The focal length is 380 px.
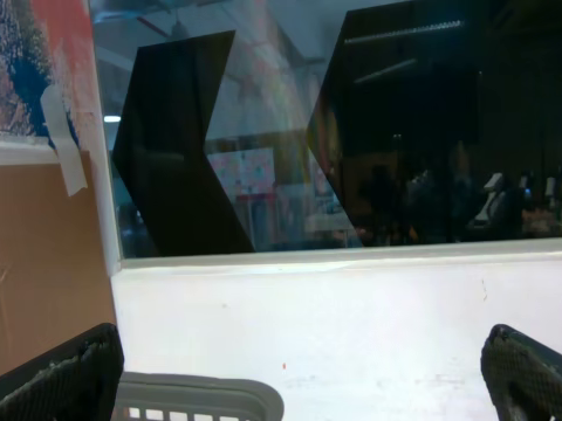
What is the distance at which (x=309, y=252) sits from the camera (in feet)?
2.324

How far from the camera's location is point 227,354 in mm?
730

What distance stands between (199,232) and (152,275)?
12.2 cm

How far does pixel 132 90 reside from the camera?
2.501ft

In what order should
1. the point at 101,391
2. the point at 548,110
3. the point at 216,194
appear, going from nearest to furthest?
the point at 101,391
the point at 548,110
the point at 216,194

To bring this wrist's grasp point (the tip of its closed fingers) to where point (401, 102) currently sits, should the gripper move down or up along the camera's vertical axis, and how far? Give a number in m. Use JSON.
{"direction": "up", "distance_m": 0.220}

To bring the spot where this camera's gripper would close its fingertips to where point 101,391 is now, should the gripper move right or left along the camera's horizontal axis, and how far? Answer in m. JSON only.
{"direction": "left", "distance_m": 0.047}

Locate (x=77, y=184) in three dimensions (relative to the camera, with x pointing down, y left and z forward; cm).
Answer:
(-4.8, 36.9, 70.7)

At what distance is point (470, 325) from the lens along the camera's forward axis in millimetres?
618

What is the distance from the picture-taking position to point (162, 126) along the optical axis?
0.757 m

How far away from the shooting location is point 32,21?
2.114ft

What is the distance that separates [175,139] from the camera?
2.474 feet

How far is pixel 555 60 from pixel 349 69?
327 mm

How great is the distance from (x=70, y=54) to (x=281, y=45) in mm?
390

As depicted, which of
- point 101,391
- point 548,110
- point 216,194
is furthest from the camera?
point 216,194

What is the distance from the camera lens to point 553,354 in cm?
7.3

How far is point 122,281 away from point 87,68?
42.1 centimetres

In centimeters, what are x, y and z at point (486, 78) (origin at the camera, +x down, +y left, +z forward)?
(-21.7, -33.8, 60.7)

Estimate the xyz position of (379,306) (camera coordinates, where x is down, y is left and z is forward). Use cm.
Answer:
(16.7, -17.2, 65.1)

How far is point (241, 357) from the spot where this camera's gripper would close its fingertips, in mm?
679

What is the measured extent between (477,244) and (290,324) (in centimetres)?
35.6

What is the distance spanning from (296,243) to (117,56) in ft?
1.673

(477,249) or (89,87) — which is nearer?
(477,249)

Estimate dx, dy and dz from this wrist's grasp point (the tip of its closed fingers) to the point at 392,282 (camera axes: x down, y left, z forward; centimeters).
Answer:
(8.9, -18.8, 54.6)

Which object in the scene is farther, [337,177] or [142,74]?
[142,74]

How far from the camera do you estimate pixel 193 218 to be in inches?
30.06

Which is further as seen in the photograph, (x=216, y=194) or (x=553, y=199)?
(x=216, y=194)
